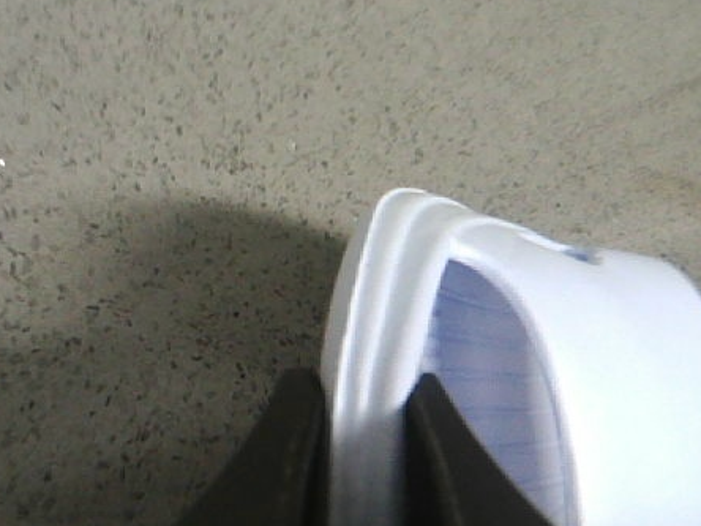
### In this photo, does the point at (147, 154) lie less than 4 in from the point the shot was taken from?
no

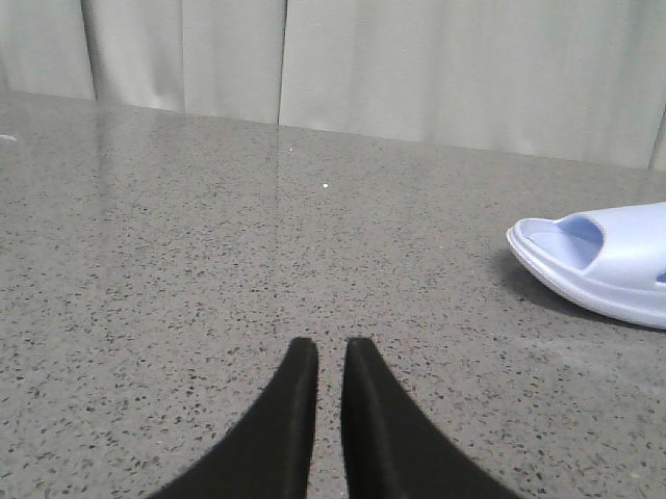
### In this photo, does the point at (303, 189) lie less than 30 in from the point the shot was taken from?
yes

